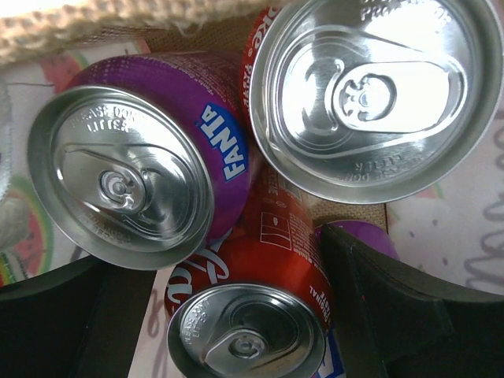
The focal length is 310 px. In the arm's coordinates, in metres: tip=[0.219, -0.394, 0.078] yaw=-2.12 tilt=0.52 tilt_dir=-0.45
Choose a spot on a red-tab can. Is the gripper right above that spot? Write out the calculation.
Red-tab can: pixel (260, 324)
Spot straight below the gripper: (239, 231)
Error right in the image ≈ 0.012 m
Error up in the image ≈ -0.006 m
Image right, in the arm's axes = (cos(yaw), sin(yaw)) = (cos(-2.12), sin(-2.12)) = (-0.522, -0.853)
Image up, in the arm's axes = (-sin(yaw), cos(yaw)) = (0.853, -0.522)
Move = error right · image right + error up · image up = 0.012 · (-0.522, -0.853) + (-0.006) · (0.853, -0.522) = (-0.011, -0.007) m
New position = tip + move = (0.219, -0.394) + (-0.011, -0.007) = (0.208, -0.401) m
Length of the move = √((-0.011)² + (-0.007)²) = 0.013 m
Lined up (within 0.02 m)? 0.013 < 0.02, so yes
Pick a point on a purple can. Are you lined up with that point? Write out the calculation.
Purple can: pixel (144, 161)
Spot straight below the gripper: (239, 231)
Error right in the image ≈ -0.018 m
Error up in the image ≈ 0.050 m
Image right, in the arm's axes = (cos(yaw), sin(yaw)) = (cos(-2.12), sin(-2.12)) = (-0.522, -0.853)
Image up, in the arm's axes = (-sin(yaw), cos(yaw)) = (0.853, -0.522)
Move = error right · image right + error up · image up = -0.018 · (-0.522, -0.853) + 0.050 · (0.853, -0.522) = (0.052, -0.011) m
New position = tip + move = (0.219, -0.394) + (0.052, -0.011) = (0.271, -0.405) m
Length of the move = √(0.052² + (-0.011)²) = 0.053 m
Lined up (within 0.02 m)? 0.053 ≥ 0.02, so no
